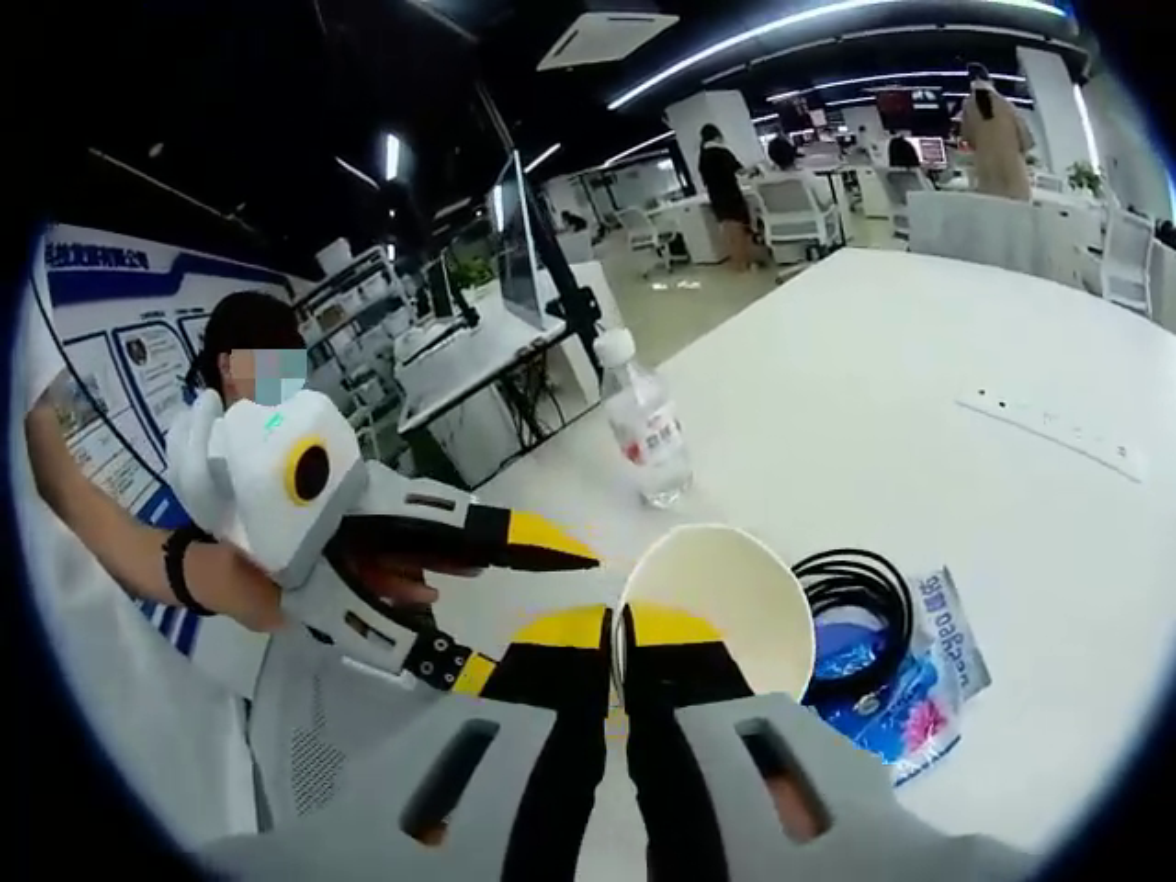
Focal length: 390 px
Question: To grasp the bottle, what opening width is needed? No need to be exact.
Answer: 5 cm

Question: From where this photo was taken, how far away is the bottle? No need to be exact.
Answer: 31 cm

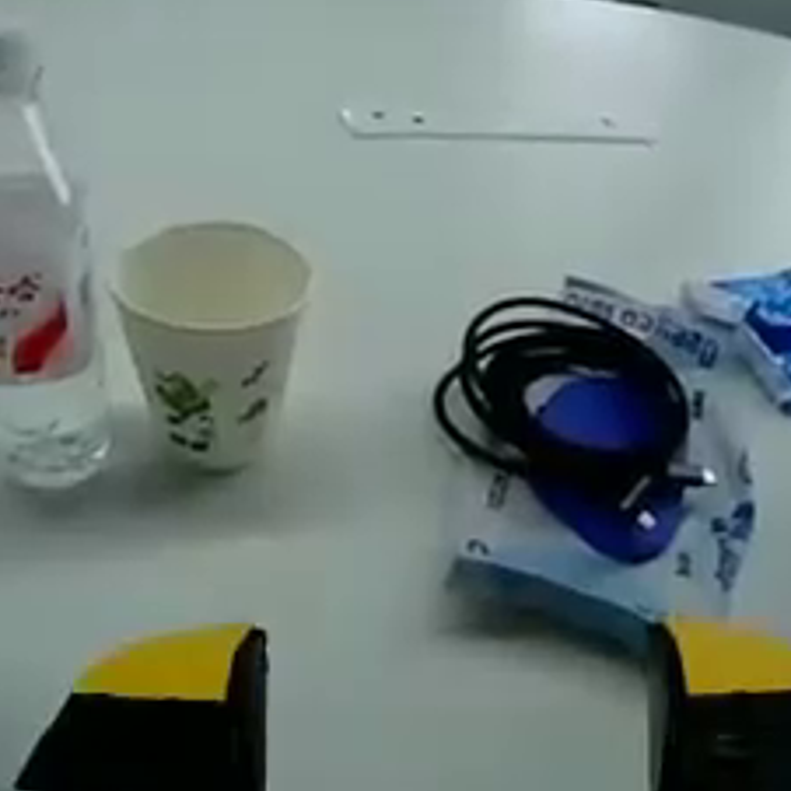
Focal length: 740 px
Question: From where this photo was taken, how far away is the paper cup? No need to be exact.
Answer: 28 cm

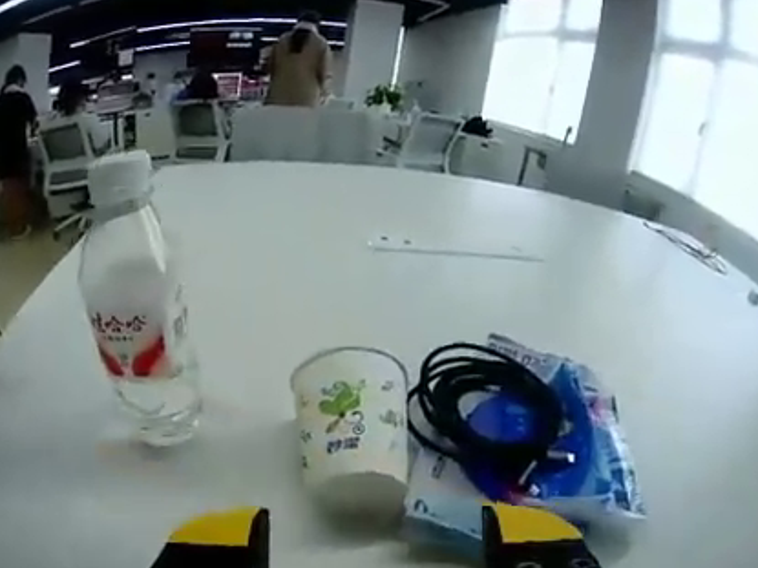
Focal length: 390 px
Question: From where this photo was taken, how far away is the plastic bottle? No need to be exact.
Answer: 15 cm

